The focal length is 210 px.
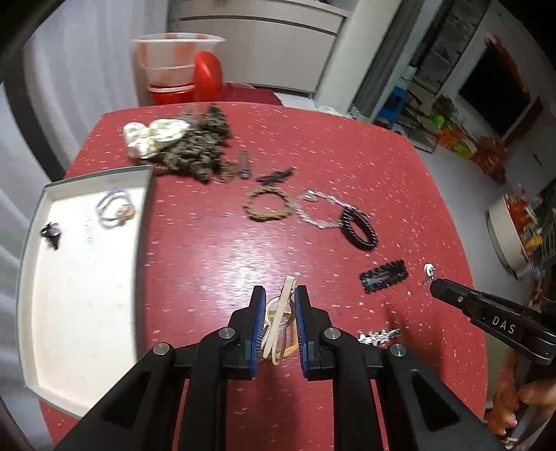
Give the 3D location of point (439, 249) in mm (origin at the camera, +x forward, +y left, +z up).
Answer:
(306, -286, -23)

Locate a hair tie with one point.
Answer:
[113, 208]

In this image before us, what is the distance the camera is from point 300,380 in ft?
0.60

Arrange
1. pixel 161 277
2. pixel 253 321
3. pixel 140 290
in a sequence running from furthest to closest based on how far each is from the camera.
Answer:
pixel 161 277 > pixel 140 290 > pixel 253 321

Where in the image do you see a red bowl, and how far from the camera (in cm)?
[209,76], 53.4 cm

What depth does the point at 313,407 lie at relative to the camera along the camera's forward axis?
0.17m

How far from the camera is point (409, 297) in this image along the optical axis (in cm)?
25.0

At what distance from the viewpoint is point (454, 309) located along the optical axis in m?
0.26

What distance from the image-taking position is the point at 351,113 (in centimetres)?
154.2

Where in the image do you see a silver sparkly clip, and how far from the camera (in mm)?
(379, 335), 214 mm

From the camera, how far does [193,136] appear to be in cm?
24.9

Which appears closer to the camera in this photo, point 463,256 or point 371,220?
point 371,220

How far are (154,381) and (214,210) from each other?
21.6 cm

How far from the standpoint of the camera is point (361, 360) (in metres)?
0.06

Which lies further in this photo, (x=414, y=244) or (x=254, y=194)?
(x=414, y=244)

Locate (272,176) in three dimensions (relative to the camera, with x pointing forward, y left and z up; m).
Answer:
(0.287, 0.010, 0.083)

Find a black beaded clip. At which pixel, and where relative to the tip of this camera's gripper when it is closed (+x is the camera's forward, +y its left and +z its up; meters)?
[384, 276], offset (0.120, -0.135, -0.016)

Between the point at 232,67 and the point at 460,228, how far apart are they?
211.0 cm

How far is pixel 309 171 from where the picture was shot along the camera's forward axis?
0.31m

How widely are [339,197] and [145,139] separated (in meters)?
0.29

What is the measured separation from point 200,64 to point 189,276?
28.08 inches

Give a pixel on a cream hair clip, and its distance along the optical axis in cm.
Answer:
(282,312), 12.5 cm

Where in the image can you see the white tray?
(87, 284)
